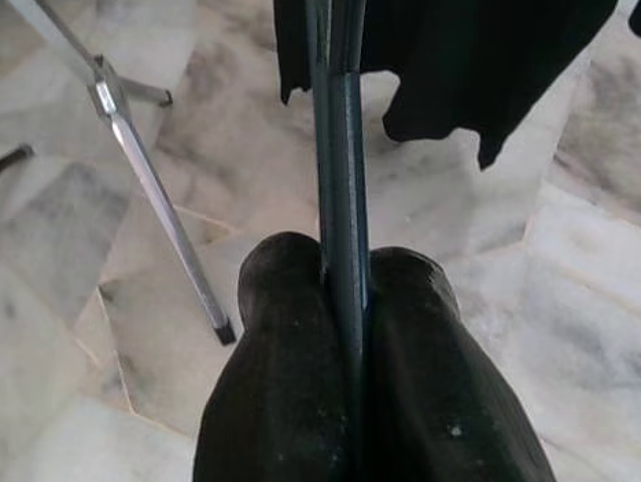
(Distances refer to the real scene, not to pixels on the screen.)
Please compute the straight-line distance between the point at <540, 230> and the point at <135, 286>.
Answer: About 23.9 inches
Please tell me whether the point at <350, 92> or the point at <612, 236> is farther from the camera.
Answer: The point at <612, 236>
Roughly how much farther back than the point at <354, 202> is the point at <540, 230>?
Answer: About 29.5 inches
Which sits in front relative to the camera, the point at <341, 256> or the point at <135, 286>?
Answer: The point at <341, 256>
